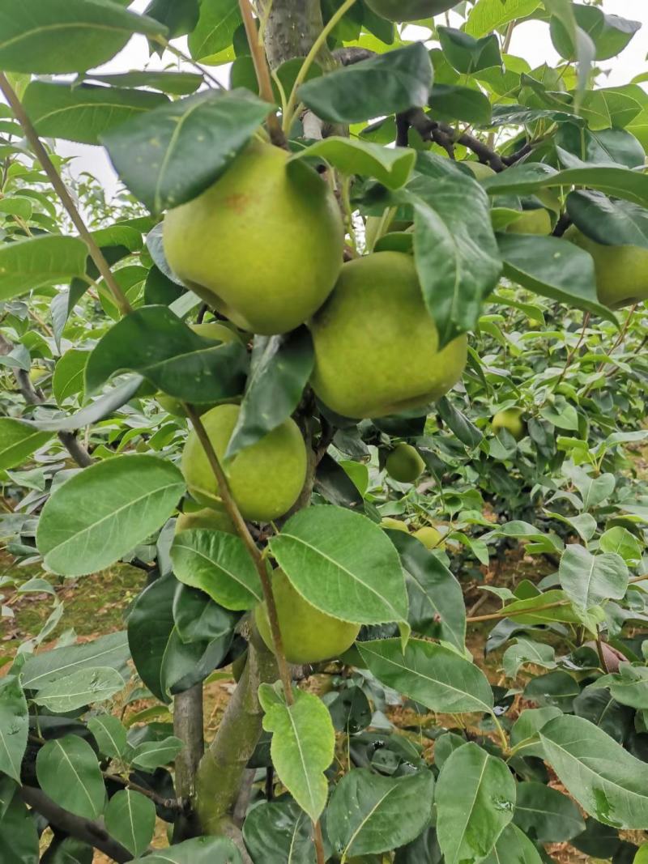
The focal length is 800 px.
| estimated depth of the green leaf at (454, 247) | 33 cm |
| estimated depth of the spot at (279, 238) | 36 cm |
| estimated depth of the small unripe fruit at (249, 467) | 44 cm |
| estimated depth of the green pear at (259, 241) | 36 cm |
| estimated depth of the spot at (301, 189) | 36 cm |
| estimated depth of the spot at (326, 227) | 38 cm |
